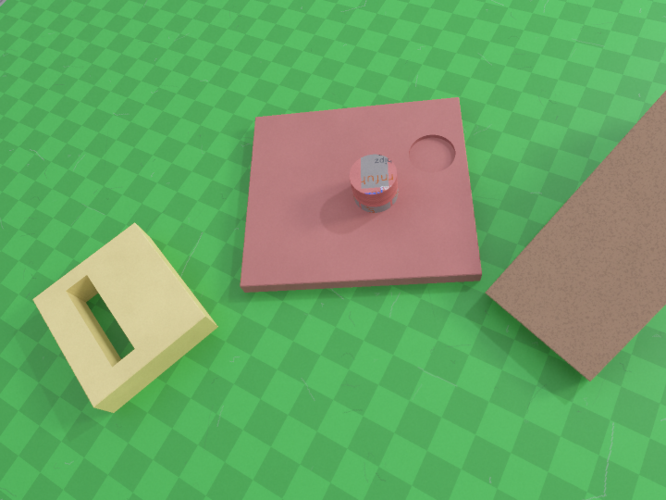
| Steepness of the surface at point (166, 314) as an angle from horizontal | 0 deg |
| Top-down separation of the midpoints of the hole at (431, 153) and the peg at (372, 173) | 47 mm |
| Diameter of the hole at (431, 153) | 30 mm |
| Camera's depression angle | 63 deg |
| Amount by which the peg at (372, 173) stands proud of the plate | 22 mm |
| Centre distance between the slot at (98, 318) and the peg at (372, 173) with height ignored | 187 mm |
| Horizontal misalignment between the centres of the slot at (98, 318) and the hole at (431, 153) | 233 mm |
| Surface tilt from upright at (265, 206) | 90 deg |
